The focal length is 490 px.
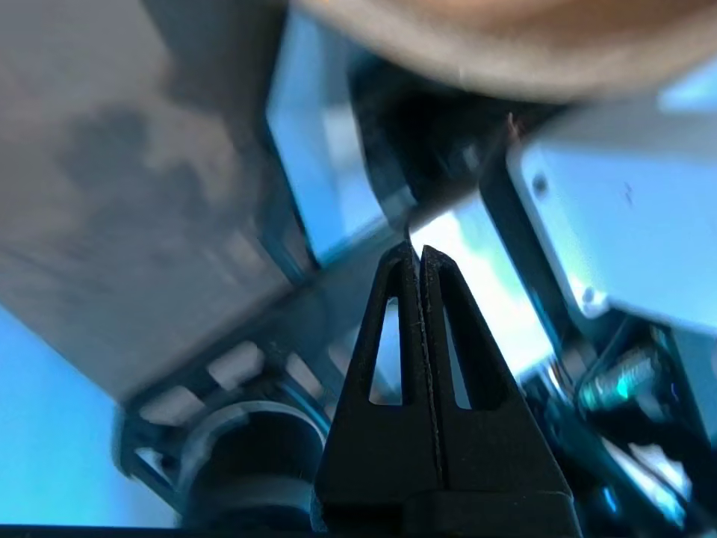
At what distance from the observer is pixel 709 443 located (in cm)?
38.7

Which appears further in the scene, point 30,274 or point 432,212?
point 30,274

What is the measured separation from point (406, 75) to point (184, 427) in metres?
0.39

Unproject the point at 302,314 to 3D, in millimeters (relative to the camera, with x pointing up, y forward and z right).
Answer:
(-28, 304, -35)

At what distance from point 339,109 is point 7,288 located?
0.65 meters

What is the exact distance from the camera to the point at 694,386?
1.166 feet

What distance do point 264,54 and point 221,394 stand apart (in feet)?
1.91

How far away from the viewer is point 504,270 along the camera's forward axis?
0.32 meters

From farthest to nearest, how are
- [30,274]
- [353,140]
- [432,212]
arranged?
1. [30,274]
2. [353,140]
3. [432,212]

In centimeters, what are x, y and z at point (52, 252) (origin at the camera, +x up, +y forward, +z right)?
(2.5, 78.4, -48.4)

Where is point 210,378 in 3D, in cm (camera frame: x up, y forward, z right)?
(-7.0, 31.3, -9.4)

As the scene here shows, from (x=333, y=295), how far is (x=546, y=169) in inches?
6.07

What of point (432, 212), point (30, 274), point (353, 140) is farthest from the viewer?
point (30, 274)

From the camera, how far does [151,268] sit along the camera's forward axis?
0.83 metres

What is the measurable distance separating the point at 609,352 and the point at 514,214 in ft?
0.47

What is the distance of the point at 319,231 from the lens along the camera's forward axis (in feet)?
1.88

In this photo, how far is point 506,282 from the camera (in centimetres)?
31.9

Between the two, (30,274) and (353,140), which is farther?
(30,274)

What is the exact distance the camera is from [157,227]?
803 millimetres

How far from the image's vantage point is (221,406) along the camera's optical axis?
1.039 feet

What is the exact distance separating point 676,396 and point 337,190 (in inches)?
14.96

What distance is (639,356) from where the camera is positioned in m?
0.36

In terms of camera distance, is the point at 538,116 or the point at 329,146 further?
the point at 329,146
